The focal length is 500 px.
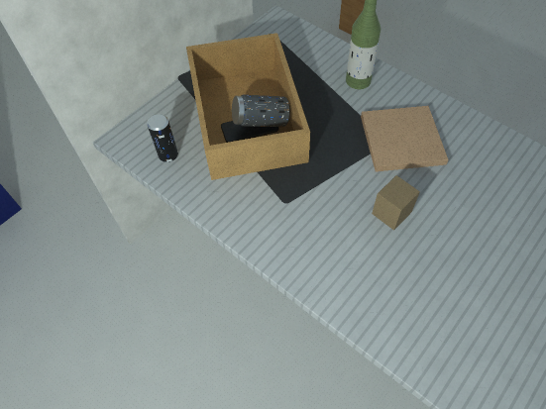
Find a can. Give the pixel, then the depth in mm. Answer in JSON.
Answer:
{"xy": [163, 138], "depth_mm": 1245}

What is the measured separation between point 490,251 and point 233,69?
2.862 feet

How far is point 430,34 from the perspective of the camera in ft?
8.76

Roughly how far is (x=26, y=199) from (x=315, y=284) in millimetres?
1549

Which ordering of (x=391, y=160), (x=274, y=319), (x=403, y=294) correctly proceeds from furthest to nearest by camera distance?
(x=274, y=319), (x=391, y=160), (x=403, y=294)

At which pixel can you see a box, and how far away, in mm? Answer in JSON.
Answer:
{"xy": [394, 202], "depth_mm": 1133}

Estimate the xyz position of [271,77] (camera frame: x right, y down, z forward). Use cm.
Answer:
(-0.5, -37.8, 148.9)

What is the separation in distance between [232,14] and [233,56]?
0.37 metres

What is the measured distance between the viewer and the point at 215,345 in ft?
5.84

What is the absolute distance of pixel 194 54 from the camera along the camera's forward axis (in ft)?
4.62

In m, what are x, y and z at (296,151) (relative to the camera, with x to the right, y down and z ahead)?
(0.061, -0.136, 1.265)

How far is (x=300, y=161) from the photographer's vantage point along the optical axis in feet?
4.29

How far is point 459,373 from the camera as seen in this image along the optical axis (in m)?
1.01

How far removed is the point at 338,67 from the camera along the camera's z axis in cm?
151.1

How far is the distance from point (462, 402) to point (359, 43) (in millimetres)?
913

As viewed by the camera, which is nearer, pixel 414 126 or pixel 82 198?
pixel 414 126

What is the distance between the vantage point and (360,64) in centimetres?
138.3

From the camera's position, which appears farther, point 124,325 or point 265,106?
point 124,325

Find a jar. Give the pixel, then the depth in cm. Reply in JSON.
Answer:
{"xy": [261, 111], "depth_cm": 129.5}

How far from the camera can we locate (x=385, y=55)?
258.4 cm
